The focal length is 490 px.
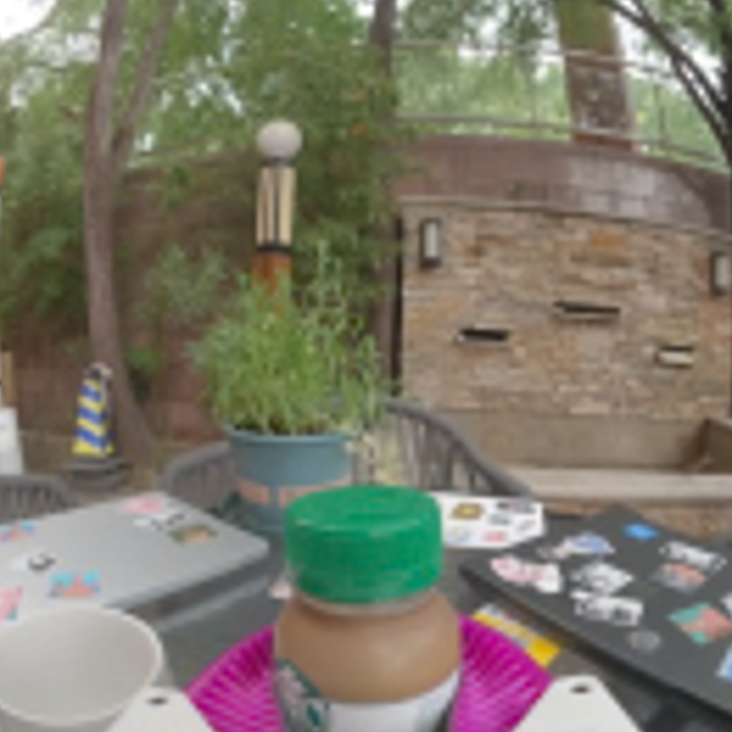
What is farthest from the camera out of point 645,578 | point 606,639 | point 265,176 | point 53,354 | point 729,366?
point 53,354

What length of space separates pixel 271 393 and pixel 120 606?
0.827ft

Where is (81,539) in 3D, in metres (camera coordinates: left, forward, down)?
(0.278, 0.393, 0.159)

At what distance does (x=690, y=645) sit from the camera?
23.1 cm

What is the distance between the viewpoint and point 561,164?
3181 mm

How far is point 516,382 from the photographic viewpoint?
320.2 centimetres

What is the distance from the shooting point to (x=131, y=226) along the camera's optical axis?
3299mm

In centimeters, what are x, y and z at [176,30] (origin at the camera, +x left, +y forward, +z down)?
(145.5, 289.1, -267.4)

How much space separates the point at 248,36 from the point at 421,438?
3241mm

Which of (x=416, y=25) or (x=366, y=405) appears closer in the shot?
(x=366, y=405)

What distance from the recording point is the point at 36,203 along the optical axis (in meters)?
2.971

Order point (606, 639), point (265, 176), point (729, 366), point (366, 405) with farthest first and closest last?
1. point (729, 366)
2. point (265, 176)
3. point (366, 405)
4. point (606, 639)

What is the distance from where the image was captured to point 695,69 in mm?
2603

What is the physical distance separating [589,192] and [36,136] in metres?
4.280

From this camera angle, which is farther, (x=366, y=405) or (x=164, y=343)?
(x=164, y=343)

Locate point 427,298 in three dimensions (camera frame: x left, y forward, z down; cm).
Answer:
(-41.0, 325.3, -45.6)

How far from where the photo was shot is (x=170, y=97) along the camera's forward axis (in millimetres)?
2963

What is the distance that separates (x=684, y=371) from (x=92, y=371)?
158.77 inches

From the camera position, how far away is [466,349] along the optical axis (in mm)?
3240

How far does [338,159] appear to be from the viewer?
8.782 ft

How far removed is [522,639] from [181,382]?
11.672 feet

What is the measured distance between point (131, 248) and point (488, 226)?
258.6 cm

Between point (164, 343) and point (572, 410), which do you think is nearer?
point (572, 410)
